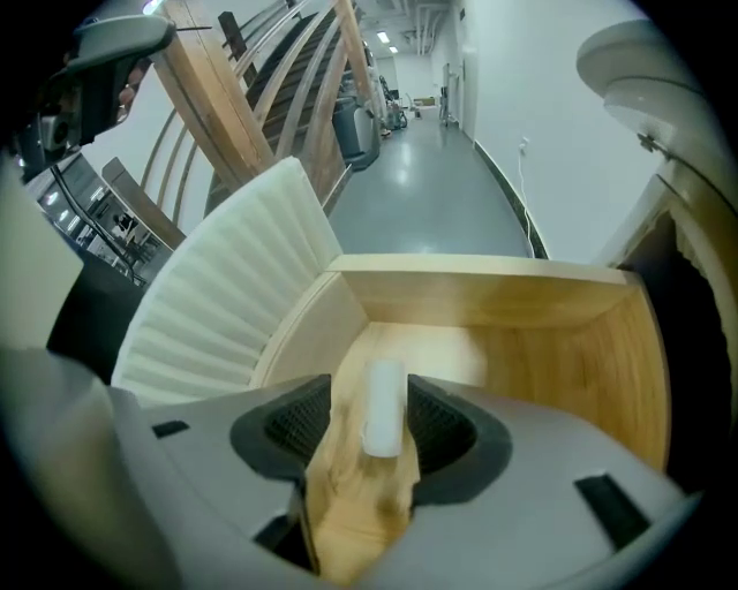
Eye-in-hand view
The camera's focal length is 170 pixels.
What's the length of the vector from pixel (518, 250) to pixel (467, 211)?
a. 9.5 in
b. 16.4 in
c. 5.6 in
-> b. 16.4 in
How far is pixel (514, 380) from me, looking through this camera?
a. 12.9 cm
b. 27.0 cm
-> a. 12.9 cm
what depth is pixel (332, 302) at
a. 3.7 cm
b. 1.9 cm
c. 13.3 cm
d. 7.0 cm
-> c. 13.3 cm
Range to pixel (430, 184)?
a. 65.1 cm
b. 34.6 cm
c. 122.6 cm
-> c. 122.6 cm
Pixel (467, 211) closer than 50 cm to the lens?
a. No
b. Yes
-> a. No
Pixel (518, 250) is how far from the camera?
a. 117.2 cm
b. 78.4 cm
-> b. 78.4 cm
